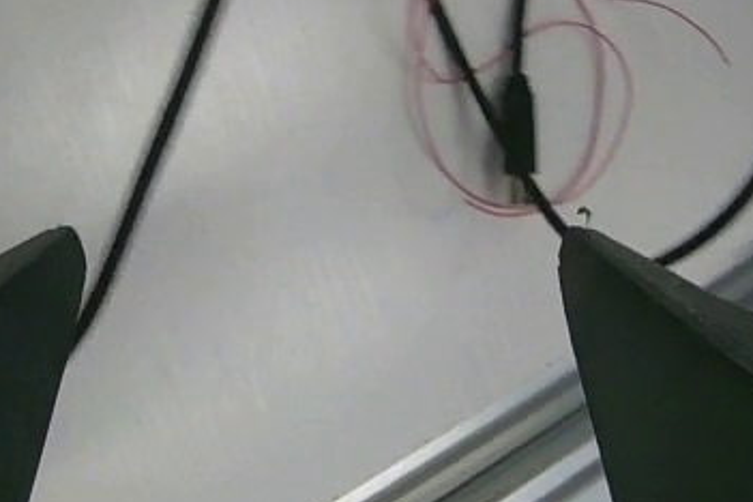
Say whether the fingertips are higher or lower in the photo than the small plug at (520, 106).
The fingertips are lower in the photo.
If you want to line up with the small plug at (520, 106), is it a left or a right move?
Easy: right.
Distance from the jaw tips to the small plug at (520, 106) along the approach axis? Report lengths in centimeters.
Something like 14.7 centimeters.
